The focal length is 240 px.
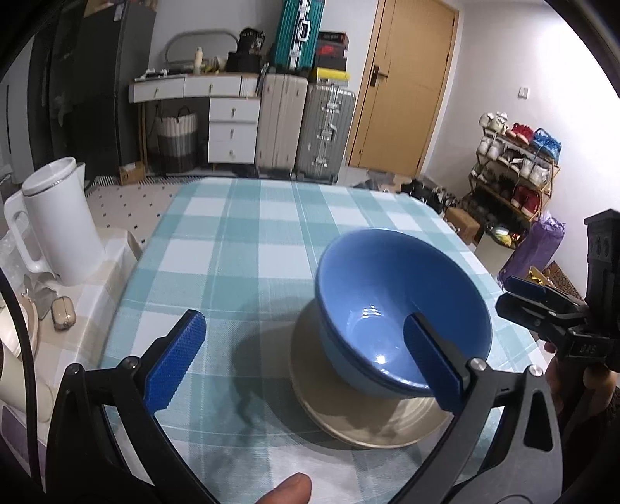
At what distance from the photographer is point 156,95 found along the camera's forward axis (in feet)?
4.63

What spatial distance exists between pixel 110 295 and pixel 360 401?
543 mm

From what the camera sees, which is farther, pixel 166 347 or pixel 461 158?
pixel 461 158

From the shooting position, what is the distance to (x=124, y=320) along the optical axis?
251 millimetres

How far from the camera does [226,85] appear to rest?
5.008 feet

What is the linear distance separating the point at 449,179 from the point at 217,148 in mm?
2653

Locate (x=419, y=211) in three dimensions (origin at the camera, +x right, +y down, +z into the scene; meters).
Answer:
(0.395, -0.108, 0.736)

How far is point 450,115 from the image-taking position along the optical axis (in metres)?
2.34

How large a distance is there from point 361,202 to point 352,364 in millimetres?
596

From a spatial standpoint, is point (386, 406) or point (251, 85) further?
point (251, 85)

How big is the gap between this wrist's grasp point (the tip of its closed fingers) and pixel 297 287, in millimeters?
246

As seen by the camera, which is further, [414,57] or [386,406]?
[414,57]

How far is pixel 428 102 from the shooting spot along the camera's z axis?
2327 mm

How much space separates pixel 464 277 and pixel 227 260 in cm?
35.9

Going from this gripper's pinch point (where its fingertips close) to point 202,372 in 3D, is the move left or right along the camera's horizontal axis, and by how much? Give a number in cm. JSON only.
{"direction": "left", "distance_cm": 12.0}

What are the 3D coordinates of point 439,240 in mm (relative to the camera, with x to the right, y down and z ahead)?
(382, -6, 591)

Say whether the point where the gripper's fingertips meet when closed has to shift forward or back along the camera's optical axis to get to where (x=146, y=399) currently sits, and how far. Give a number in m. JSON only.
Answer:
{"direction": "back", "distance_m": 0.081}

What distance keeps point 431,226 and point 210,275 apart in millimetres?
625

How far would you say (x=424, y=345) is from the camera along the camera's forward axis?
8.2cm

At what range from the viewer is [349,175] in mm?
2643

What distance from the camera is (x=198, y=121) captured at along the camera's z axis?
1.85 m

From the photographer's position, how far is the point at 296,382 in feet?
0.67

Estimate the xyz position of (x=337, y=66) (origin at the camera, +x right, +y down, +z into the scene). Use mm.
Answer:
(297, -1556, 1662)

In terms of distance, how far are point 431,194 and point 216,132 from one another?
210.5cm

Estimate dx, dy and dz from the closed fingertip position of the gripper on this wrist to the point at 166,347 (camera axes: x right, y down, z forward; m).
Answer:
(-0.051, 0.004, -0.059)

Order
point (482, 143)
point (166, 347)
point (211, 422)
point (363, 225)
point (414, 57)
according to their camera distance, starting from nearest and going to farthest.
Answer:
point (166, 347)
point (211, 422)
point (363, 225)
point (482, 143)
point (414, 57)

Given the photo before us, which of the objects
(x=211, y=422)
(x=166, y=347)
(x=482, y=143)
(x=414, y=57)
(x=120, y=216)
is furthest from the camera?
(x=414, y=57)
